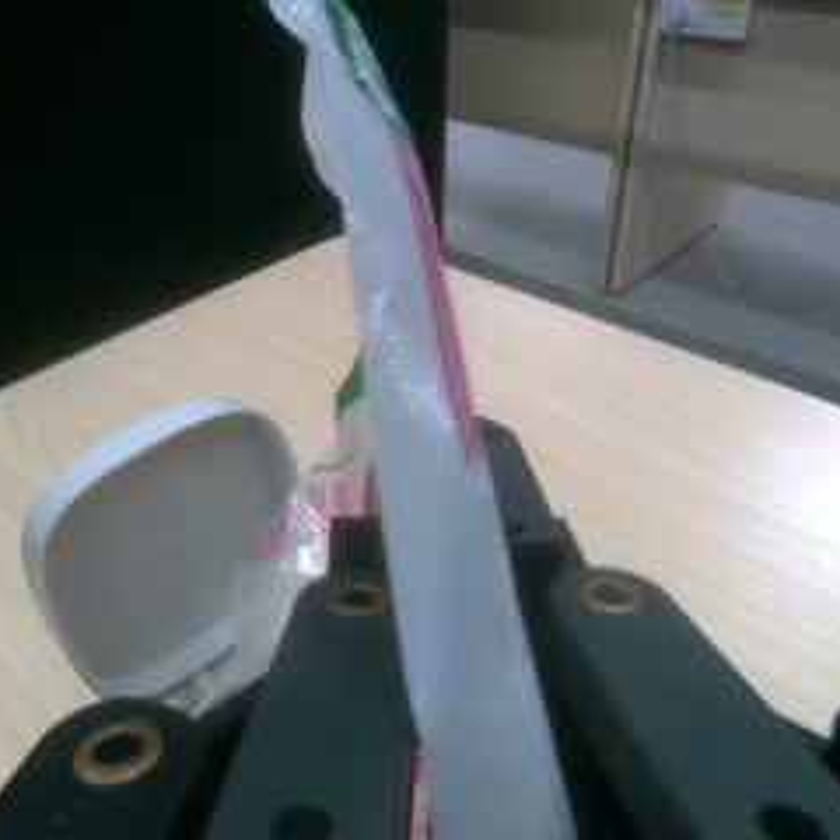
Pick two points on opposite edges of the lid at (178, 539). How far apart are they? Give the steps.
Physical size ≈ 7.4 cm
Endpoints: (45, 619), (294, 470)
Apparent size = √((294 − 45)² + (619 − 470)²) = 290 px
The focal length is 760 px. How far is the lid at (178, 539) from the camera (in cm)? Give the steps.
Depth = focal length × physical size ÷ apparent size = 760 × 7.4 ÷ 290 = 19.4 cm
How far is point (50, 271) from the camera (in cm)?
76.4
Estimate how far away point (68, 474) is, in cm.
17.2
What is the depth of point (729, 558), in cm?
37.5
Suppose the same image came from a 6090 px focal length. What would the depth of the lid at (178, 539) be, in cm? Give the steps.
Depth = focal length × physical size ÷ apparent size = 6090 × 7.4 ÷ 290 = 155.4 cm
